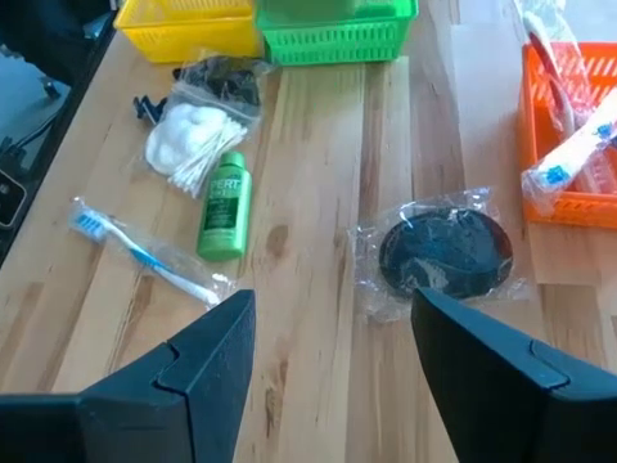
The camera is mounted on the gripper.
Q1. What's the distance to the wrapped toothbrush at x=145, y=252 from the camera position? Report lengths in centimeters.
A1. Approx. 34.2cm.

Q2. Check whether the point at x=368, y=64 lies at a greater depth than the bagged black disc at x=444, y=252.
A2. Yes.

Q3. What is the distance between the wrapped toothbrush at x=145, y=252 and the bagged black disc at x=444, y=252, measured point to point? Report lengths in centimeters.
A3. Approx. 23.8cm.

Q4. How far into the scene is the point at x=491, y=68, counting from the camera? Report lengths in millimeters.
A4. Approx. 408mm.

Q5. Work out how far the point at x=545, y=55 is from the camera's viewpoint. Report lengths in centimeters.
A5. Approx. 32.8cm.

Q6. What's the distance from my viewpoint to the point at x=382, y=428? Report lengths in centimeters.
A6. Approx. 26.6cm.

